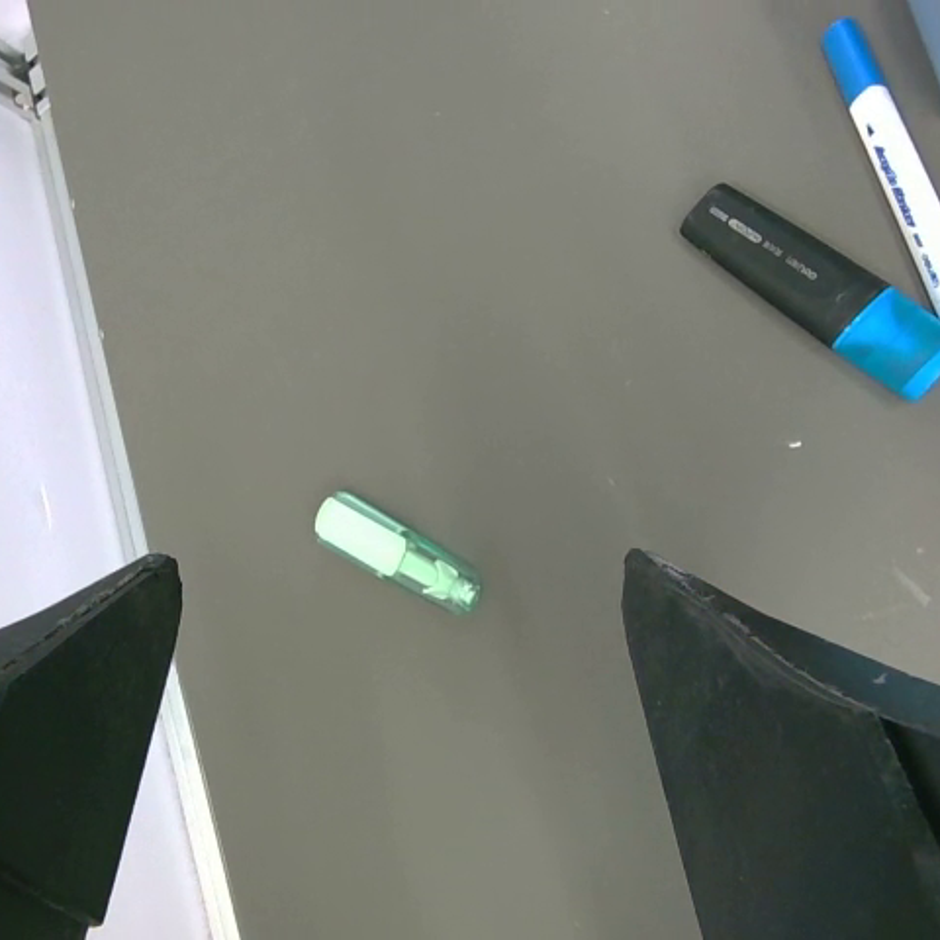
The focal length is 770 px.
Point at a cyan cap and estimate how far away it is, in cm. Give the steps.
Pixel: (897, 341)
Edge pixels: (880, 378), (925, 312)
Span in the image = √((925 - 880)² + (378 - 312)²) = 80 px
Real span ≈ 2.5 cm
Distance from the camera = focal length × real span / span in the image = 770 × 2.5 / 80 = 24.1 cm
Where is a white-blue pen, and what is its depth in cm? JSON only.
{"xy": [923, 224], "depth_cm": 25.8}
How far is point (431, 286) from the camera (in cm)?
35.7
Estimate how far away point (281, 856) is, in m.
0.376
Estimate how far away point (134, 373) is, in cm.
44.9
